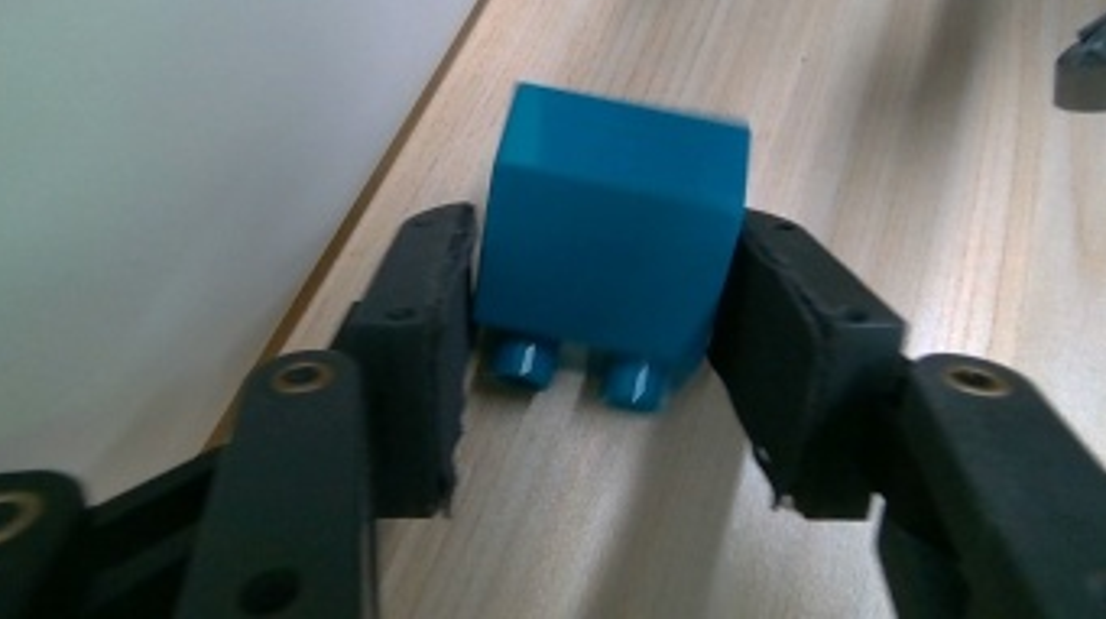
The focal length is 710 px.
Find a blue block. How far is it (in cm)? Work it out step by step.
Location: (614, 231)
Endpoints: (484, 226), (729, 275)
Size in pixels = √((729 − 484)² + (275 − 226)²) = 250 px
True size ≈ 3.0 cm
Distance = focal length × true size ÷ size in pixels = 710 × 3.0 ÷ 250 = 8.5 cm
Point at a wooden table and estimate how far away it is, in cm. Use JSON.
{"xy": [825, 37], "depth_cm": 13.8}
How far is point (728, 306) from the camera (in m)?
0.091
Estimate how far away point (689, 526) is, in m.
0.100
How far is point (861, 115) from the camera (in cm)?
13.0
